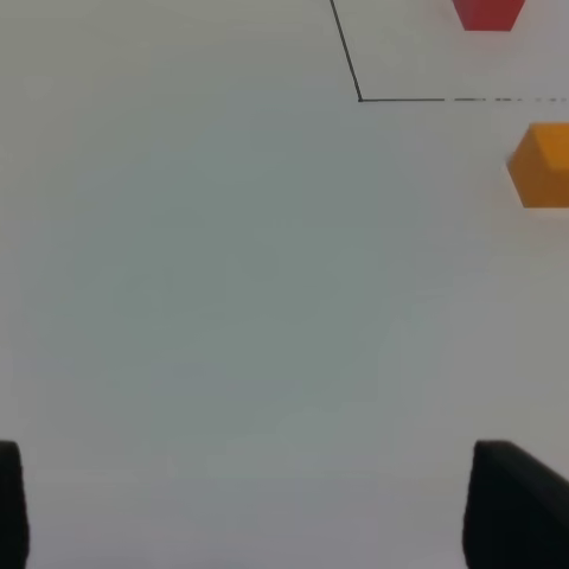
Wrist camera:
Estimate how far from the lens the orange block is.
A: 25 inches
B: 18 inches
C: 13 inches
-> B
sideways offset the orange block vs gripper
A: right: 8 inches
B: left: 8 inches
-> A
